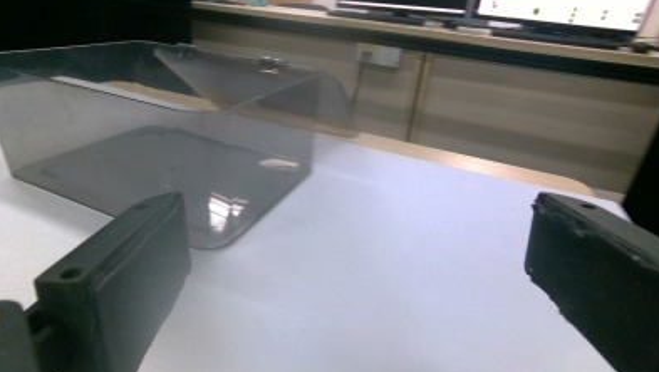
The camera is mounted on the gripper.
How far into the scene is the spot at (299, 325), counting from the camera (m)? No need to be exact. Digits only. 0.2
Depth to the spot at (482, 82), please. Answer in m. No need to be exact. Digits only. 1.4
When you look at this picture and think about how far things are from the camera, which would you say is nearer, the spot at (19, 205) or the spot at (455, 144)? spot at (19, 205)
Estimate depth: the spot at (381, 123). Answer in m. No need to be exact. Digits only. 1.6
Quick check: how far is the spot at (381, 123) from the spot at (332, 319) (m)? No need to be exact. Digits only. 1.4
At what distance from the camera does the spot at (332, 319) appear (m)? No need to be exact. Digits only. 0.2
I'm wondering how far the spot at (455, 144) is from the spot at (299, 325). Answer in m. No need to be exact. Digits only. 1.4
